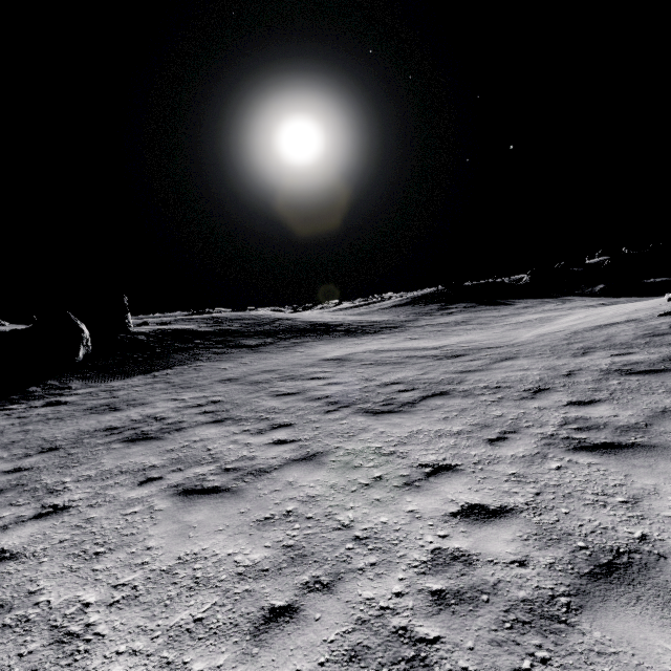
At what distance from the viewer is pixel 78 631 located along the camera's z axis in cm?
282

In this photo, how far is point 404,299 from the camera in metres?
44.4

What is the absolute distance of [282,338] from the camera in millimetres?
23625

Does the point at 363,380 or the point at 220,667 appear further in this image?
the point at 363,380

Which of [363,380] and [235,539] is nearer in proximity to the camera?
[235,539]

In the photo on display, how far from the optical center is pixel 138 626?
9.16 feet

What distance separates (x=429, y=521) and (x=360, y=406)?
502 centimetres

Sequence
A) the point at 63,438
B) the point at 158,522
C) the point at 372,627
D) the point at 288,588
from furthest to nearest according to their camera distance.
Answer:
1. the point at 63,438
2. the point at 158,522
3. the point at 288,588
4. the point at 372,627

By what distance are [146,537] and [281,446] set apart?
110 inches

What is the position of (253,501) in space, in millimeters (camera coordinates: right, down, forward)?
(-1123, 2268, 4578)

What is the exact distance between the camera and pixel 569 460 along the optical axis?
14.6 ft

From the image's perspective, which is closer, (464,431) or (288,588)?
(288,588)

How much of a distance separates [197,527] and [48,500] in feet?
11.1

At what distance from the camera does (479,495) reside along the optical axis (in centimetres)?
397

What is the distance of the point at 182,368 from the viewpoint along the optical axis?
57.5ft

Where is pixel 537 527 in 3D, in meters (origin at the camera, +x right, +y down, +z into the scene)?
(1.98, 1.89, 3.30)

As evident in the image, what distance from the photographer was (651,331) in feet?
34.1

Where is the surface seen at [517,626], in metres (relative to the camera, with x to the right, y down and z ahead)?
(1.28, 2.04, 2.36)

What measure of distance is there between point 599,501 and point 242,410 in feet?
26.8

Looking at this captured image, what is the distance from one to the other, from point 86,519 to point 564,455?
671 centimetres

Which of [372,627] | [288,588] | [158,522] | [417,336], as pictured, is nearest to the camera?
[372,627]

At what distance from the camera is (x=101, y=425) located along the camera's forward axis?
32.4 feet

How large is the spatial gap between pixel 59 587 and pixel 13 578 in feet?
2.48
